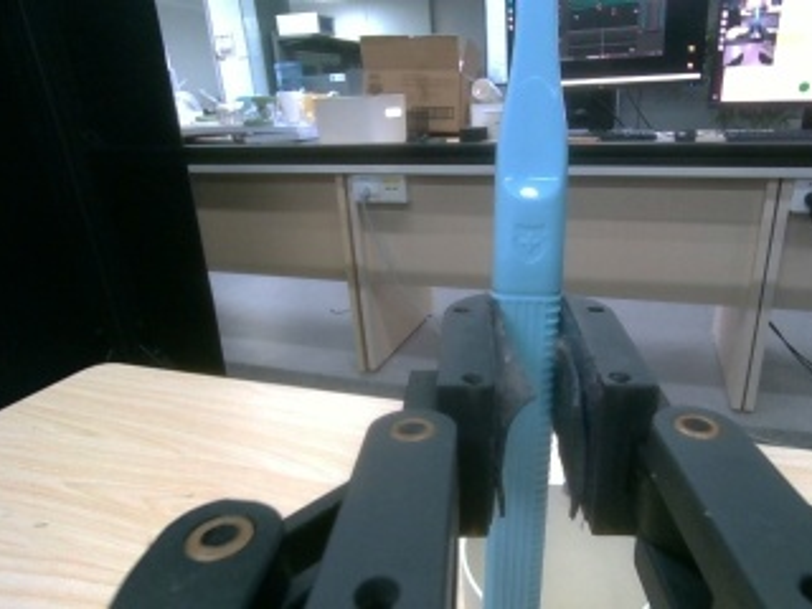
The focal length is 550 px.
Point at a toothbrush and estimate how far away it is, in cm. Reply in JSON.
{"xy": [531, 145], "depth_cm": 9.1}
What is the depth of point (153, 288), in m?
1.34
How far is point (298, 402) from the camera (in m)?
0.50
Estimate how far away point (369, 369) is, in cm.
193.3
